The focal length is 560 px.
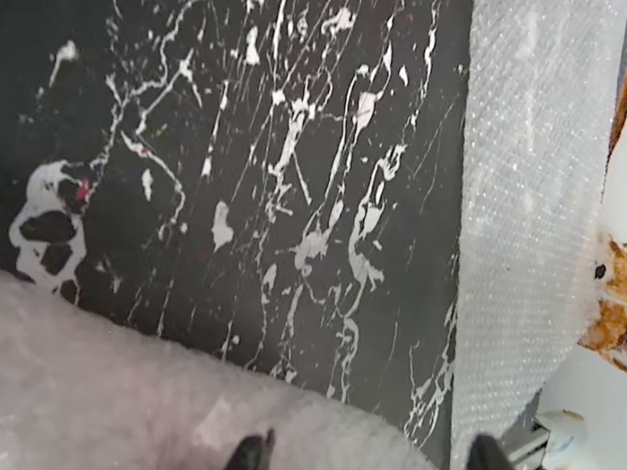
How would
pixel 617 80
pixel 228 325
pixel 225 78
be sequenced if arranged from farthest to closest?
pixel 617 80
pixel 228 325
pixel 225 78

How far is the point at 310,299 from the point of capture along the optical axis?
30.6 cm

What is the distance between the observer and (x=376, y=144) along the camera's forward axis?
0.31 metres

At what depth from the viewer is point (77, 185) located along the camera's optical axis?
0.20 metres

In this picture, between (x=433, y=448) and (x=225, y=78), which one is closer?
(x=225, y=78)

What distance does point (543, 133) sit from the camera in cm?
45.4

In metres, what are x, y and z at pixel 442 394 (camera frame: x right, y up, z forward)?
(0.104, -0.114, 0.456)

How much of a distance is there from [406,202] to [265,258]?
0.11 meters

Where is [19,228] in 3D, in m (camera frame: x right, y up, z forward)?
(-0.093, 0.004, 0.193)

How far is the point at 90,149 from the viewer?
0.655 feet

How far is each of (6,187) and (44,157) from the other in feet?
0.04

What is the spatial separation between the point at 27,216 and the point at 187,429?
3.24 inches

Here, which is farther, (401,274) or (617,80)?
(617,80)

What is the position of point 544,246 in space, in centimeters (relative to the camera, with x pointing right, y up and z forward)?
(22.1, -0.9, 52.1)

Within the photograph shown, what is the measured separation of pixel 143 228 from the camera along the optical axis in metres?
0.22

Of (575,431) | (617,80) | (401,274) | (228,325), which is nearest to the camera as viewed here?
(228,325)

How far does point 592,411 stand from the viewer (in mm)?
674

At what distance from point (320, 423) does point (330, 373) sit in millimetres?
100

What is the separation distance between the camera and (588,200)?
57.8cm

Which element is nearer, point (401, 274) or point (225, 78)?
point (225, 78)

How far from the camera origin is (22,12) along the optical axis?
171mm

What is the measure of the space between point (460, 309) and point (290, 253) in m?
0.19

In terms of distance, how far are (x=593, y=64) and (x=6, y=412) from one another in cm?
51.2
